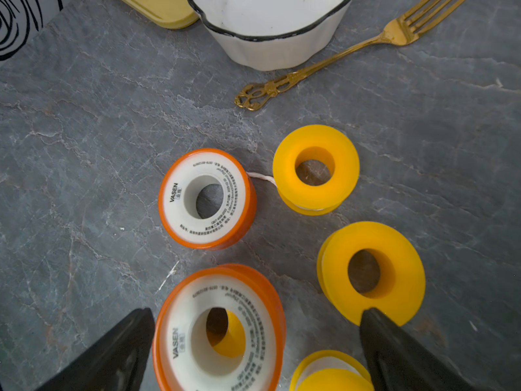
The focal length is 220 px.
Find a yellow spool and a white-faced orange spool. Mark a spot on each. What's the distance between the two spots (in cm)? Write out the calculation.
Yellow spool: pixel (315, 143), depth ≈ 15.5 cm
White-faced orange spool: pixel (204, 167), depth ≈ 16.5 cm
Difference in the image plane ≈ 8.2 cm
Depth difference = 16.5 − 15.5 = 1.0 cm
Distance = √(difference in the image plane² + depth difference²) = √(8.2² + 1.0²) = 8.3 cm
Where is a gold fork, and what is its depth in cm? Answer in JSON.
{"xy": [404, 29], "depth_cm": 18.5}
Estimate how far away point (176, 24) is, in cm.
22.0
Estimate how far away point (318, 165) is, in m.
0.17
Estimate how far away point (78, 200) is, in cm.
20.5
